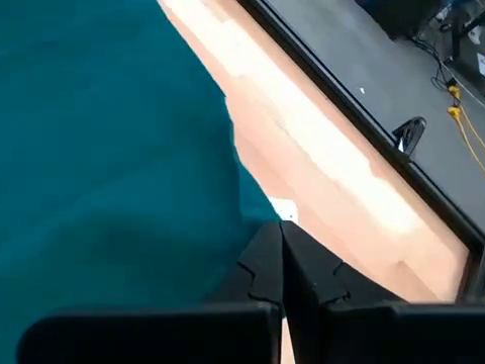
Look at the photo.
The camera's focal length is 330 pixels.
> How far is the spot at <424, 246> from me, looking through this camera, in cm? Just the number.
38
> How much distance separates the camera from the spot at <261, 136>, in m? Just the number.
0.34
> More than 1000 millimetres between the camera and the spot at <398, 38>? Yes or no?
yes
